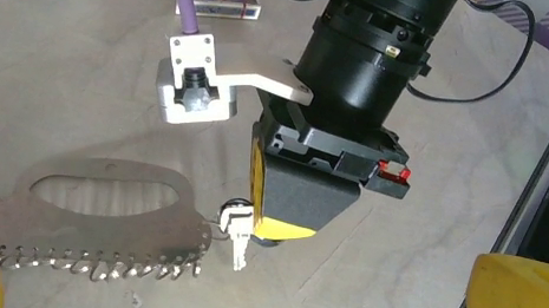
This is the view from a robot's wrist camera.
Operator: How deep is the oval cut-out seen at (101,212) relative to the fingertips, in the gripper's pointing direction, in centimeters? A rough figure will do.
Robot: 19
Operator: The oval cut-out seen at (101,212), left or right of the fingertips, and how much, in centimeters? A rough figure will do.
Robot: left 9
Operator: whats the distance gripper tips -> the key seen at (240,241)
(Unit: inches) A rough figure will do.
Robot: 8
